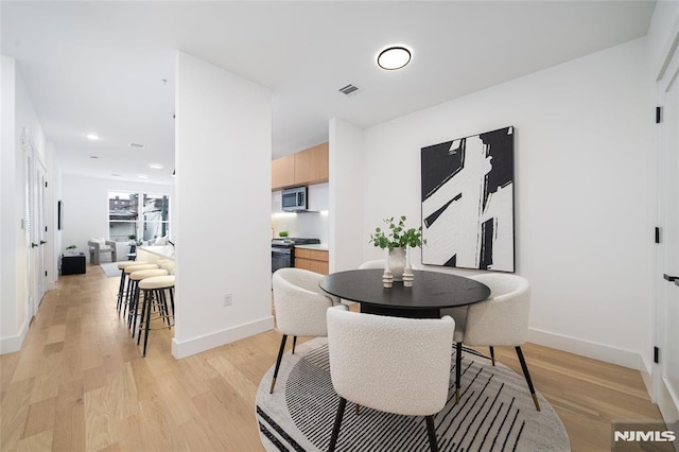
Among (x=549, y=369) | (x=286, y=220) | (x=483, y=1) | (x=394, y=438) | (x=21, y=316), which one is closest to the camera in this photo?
(x=394, y=438)

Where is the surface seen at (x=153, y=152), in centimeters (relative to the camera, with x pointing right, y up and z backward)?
(-394, 156, -579)

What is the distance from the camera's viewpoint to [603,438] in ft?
4.85

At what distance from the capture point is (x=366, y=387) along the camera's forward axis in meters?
1.17

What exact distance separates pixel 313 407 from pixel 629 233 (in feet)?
9.23

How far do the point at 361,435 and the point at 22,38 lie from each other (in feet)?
12.8

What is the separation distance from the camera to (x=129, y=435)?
1.50m

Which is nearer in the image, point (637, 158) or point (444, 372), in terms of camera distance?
point (444, 372)

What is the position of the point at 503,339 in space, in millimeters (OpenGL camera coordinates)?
(1003, -692, -1673)

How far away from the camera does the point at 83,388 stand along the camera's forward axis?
192cm

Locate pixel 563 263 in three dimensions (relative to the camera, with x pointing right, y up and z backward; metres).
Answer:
(2.09, -0.35, -2.55)

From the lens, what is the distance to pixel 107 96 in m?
3.26

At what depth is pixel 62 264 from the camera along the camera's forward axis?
6301 millimetres

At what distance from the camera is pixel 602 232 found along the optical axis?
236 cm

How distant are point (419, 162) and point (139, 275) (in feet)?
12.1

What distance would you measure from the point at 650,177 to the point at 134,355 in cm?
447

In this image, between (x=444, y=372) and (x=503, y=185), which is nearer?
(x=444, y=372)

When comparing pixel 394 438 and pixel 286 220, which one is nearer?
pixel 394 438

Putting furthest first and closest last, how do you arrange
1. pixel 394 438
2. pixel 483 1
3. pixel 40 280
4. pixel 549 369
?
pixel 40 280, pixel 549 369, pixel 483 1, pixel 394 438

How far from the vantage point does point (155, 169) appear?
7465 mm

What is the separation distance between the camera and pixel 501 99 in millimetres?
2934

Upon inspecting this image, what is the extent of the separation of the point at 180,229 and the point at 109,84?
6.63 ft

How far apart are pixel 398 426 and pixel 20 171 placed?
4.17 meters
